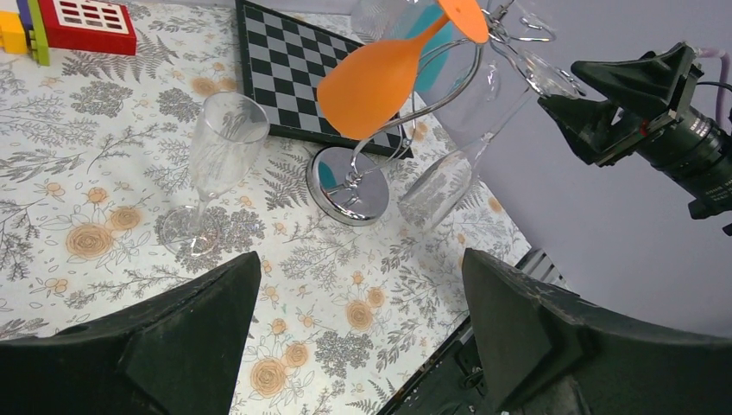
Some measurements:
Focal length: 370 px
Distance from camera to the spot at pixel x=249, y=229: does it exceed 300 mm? yep
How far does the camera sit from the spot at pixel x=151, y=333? roughly 73 mm
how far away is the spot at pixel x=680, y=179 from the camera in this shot roughly 356 mm
